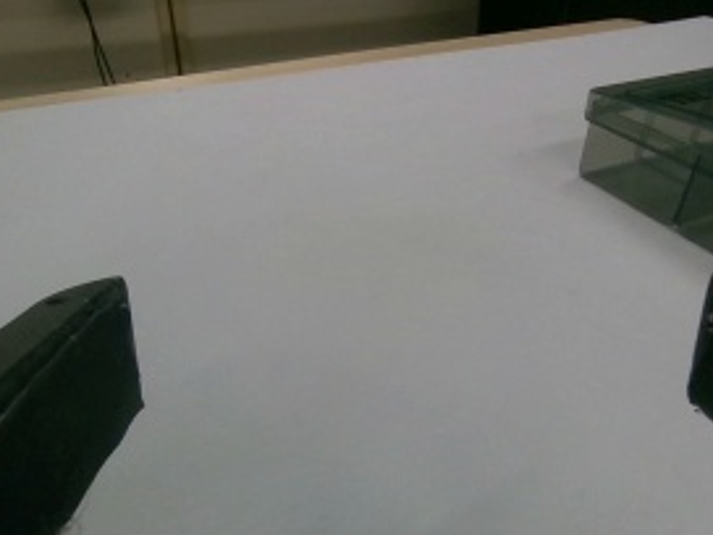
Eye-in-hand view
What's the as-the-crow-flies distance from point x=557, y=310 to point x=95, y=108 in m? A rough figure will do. Approx. 0.32 m
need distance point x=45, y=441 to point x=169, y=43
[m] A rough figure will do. Approx. 1.55 m
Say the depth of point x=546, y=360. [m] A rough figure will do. Approx. 0.20 m
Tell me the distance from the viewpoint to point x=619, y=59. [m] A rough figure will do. Approx. 0.49 m
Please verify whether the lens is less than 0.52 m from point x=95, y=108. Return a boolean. True
